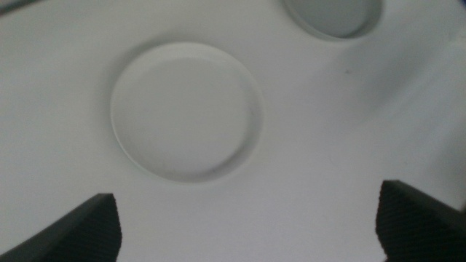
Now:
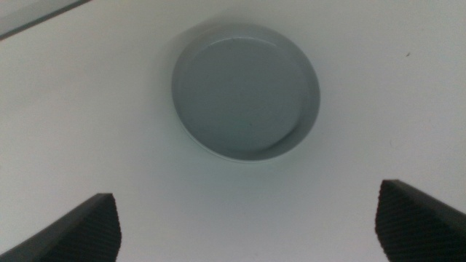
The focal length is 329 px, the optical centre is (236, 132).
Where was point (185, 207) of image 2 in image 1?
[128, 236]
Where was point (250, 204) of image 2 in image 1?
[197, 227]
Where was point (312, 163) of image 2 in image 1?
[257, 179]
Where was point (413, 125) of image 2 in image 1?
[348, 136]
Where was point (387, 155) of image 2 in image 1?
[326, 166]
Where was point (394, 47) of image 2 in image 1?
[330, 61]
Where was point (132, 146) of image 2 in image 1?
[67, 175]
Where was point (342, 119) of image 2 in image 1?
[284, 134]
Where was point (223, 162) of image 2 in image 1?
[167, 185]
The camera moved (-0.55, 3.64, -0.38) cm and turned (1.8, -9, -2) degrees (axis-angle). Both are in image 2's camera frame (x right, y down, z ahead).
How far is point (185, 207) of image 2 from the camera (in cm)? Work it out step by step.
In image 1: (128, 236)
Lens distortion: small
Without the rotation = (128, 236) rotated by (-1.8, 9, 2) degrees = (179, 240)
Disparity in y = 240 - 207 = 33 px
Pixels from centre = 240 - 132 = 108 px
Depth = (focal length × move down - pixels from centre × move ahead) / disparity = (329 × 3.64 - 108 × (-0.38)) / 33 = (1197.56 - (-41.04)) / 33 = 1238.6 / 33 = 37.5 cm
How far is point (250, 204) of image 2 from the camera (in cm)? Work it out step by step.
In image 1: (197, 227)
Lens distortion: small
Without the rotation = (197, 227) rotated by (-1.8, 9, 2) degrees = (245, 237)
Disparity in y = 237 - 204 = 33 px
Pixels from centre = 237 - 132 = 105 px
Depth = (focal length × move down - pixels from centre × move ahead) / disparity = (329 × 3.64 - 105 × (-0.38)) / 33 = (1197.56 - (-39.9)) / 33 = 1237.46 / 33 = 37.5 cm
